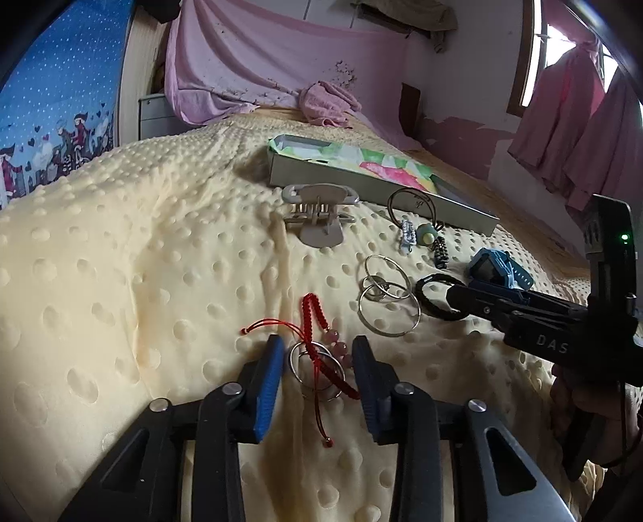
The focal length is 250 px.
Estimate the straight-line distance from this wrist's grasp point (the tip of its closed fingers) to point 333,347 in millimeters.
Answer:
11

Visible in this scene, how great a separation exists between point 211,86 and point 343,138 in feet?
2.813

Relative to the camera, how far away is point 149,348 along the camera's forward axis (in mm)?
85

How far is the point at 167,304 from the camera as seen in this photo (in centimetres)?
10.3

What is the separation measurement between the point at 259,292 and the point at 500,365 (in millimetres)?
174

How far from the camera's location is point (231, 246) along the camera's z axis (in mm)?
155

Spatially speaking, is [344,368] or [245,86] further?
[245,86]

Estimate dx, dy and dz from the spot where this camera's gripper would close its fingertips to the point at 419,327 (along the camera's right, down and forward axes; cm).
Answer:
(7.0, -0.2, 2.6)

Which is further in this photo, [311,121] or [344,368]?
[311,121]

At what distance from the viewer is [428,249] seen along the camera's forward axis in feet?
0.791

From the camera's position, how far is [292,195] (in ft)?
0.621

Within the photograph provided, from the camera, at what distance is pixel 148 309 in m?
0.097

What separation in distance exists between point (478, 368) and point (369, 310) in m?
0.086

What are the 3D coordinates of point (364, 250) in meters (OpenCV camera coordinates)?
(0.039, -0.024, 0.205)

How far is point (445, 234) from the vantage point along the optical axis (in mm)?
275

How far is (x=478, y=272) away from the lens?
216mm

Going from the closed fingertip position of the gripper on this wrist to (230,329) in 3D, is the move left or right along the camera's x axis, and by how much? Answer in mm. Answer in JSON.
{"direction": "left", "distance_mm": 42}

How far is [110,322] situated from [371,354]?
0.108m

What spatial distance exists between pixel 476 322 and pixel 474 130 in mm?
1590

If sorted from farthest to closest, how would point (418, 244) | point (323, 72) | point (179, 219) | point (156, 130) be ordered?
1. point (323, 72)
2. point (156, 130)
3. point (418, 244)
4. point (179, 219)

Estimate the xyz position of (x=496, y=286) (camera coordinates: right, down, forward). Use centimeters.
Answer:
(15.4, 0.6, 17.2)

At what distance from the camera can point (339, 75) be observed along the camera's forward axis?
1.282 metres

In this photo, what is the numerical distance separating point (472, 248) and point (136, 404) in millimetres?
338

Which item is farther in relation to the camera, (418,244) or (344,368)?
(418,244)

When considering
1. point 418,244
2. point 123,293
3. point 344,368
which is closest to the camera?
point 123,293

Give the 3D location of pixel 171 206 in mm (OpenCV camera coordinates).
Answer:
(-120, -61, 172)

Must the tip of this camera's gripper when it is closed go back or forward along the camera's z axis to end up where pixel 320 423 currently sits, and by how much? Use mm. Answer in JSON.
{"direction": "back", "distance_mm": 28}
